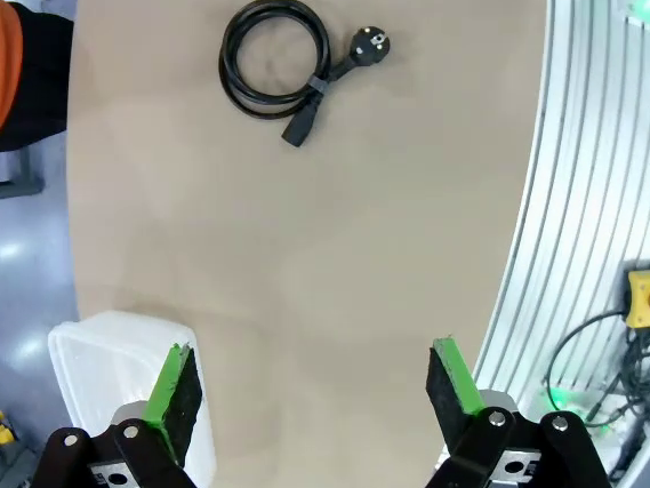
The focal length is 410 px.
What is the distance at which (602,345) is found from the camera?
561 millimetres

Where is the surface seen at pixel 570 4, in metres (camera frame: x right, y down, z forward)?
(0.343, -0.332, 0.434)

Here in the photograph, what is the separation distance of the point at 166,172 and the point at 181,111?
78 millimetres

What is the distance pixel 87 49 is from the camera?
0.463 metres

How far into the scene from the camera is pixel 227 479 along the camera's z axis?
631 millimetres

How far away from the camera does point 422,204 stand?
1.400ft

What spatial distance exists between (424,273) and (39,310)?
231.1 centimetres

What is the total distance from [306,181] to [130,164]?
24.1 centimetres

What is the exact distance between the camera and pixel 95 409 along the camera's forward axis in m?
0.556

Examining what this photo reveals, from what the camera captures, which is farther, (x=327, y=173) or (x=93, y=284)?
(x=93, y=284)

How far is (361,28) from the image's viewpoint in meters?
0.387

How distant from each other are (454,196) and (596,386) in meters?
0.478

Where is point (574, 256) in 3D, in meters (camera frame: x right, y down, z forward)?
(0.368, 0.018, 0.537)

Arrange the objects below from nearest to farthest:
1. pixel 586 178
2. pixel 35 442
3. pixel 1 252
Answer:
pixel 586 178
pixel 1 252
pixel 35 442

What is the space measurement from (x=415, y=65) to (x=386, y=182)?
0.413 ft

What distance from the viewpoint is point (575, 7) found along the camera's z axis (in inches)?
17.08

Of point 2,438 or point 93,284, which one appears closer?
point 93,284

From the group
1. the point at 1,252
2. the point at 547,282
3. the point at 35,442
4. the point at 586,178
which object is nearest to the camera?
the point at 586,178

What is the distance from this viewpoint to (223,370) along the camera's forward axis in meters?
0.554

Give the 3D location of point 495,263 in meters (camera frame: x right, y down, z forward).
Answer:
(0.185, 0.021, 0.426)

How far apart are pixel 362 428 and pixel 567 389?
1.201 feet

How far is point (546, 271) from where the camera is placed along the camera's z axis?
552 millimetres

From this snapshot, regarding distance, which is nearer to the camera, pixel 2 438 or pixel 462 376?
pixel 462 376
